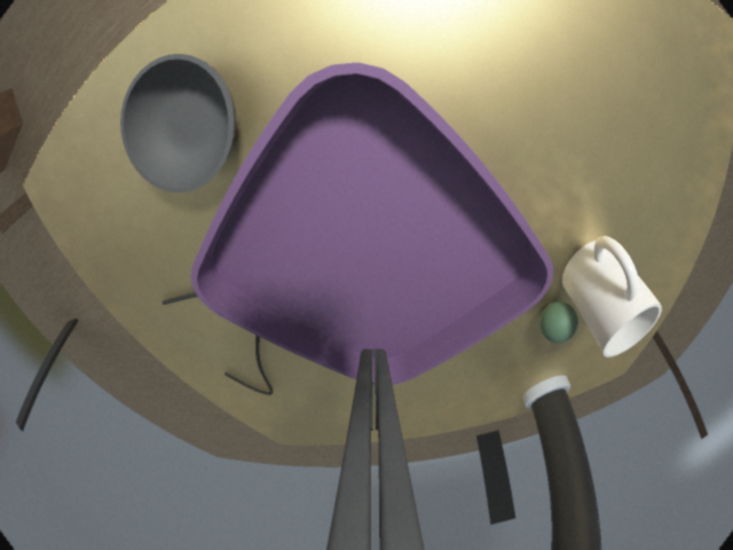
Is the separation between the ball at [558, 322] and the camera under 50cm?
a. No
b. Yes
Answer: b
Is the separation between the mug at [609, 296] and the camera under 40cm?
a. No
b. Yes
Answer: b
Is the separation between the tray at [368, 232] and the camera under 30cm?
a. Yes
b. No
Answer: a
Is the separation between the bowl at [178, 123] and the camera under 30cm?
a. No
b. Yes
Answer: b
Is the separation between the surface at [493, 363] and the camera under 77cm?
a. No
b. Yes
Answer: b
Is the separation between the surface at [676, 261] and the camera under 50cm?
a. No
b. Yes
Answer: b
